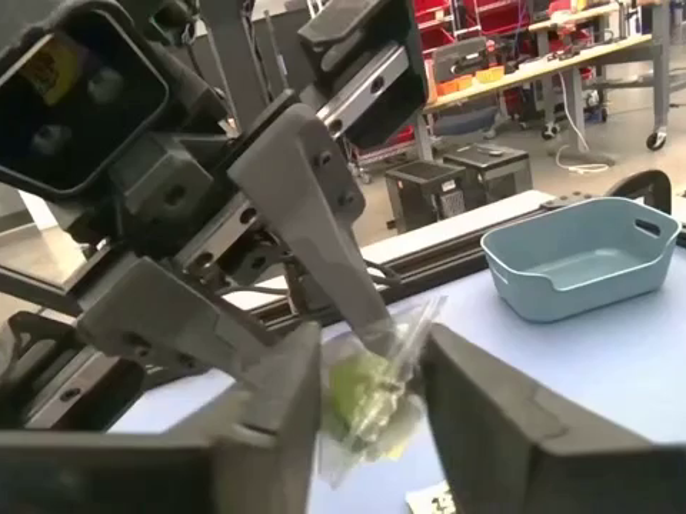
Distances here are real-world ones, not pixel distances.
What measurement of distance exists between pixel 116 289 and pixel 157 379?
407 millimetres

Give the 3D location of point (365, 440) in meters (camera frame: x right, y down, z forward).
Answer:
(0.004, 0.037, 0.094)

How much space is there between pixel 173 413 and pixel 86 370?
31.9cm

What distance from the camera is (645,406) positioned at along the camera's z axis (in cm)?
30.8

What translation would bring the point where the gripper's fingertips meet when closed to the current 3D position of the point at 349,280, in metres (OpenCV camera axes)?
(-0.006, -0.013, 0.013)

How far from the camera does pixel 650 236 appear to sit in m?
0.43

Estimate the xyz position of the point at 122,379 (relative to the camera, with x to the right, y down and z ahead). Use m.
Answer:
(-0.079, 0.044, 0.162)

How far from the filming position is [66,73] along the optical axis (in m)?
0.10

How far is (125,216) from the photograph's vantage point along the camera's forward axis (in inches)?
5.13

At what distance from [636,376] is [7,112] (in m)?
0.39

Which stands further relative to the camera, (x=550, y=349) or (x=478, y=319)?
(x=478, y=319)

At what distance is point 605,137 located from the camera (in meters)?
3.65

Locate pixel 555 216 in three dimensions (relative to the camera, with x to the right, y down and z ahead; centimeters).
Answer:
(21.8, -4.2, 48.0)

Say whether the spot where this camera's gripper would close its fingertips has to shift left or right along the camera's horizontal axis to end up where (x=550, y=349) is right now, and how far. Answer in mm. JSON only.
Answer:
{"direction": "right", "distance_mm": 162}

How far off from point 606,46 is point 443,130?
1167mm

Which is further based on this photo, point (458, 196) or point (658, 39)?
point (658, 39)

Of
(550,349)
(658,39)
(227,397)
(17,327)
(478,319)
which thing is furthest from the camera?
(658,39)

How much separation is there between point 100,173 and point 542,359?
1.152ft

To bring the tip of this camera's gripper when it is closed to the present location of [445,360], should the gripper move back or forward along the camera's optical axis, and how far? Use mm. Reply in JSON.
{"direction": "back", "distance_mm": 20}

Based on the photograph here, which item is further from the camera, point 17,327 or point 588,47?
point 588,47

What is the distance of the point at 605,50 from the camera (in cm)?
302.4

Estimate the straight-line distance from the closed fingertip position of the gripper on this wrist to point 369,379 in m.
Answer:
0.01

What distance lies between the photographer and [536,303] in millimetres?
405

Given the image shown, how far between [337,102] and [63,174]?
0.08m

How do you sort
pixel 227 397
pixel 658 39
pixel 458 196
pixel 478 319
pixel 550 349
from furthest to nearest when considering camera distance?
pixel 658 39, pixel 458 196, pixel 478 319, pixel 550 349, pixel 227 397

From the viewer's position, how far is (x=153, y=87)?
12.2 centimetres

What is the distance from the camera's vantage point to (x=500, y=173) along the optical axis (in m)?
2.14
